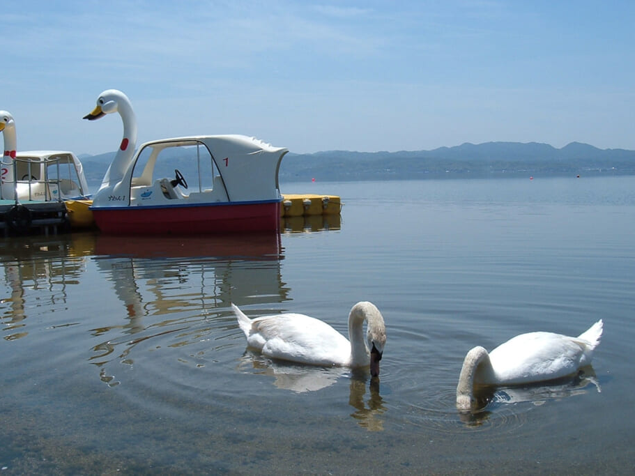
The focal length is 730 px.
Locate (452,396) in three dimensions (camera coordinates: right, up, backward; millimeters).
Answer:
(1128, -1326, -6088)

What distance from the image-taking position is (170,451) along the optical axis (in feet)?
16.7

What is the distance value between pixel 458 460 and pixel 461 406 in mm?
899

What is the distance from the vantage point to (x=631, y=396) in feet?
20.2

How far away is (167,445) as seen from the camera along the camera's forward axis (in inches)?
205

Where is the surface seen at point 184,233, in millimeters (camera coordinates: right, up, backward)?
(-3762, 118, -20548)

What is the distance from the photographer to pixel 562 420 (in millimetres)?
5629

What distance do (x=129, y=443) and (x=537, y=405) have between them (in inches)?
127

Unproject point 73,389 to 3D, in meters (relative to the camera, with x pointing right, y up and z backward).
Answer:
(-2.16, -1.34, -6.44)

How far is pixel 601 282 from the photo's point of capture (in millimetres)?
11545

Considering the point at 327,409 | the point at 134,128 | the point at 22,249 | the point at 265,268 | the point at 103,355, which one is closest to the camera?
the point at 327,409

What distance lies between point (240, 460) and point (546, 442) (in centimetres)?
218

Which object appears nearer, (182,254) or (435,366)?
(435,366)

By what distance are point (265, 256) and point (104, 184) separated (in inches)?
329

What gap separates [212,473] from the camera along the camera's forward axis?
4.77 metres

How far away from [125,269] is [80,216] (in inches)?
378

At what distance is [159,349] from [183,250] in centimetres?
967

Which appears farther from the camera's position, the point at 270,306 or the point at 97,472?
the point at 270,306

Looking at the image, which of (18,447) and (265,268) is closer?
(18,447)

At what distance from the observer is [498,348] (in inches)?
270

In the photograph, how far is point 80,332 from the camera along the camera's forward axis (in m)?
8.56

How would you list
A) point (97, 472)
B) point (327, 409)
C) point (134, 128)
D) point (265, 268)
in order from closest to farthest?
point (97, 472) → point (327, 409) → point (265, 268) → point (134, 128)

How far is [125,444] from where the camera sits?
206 inches
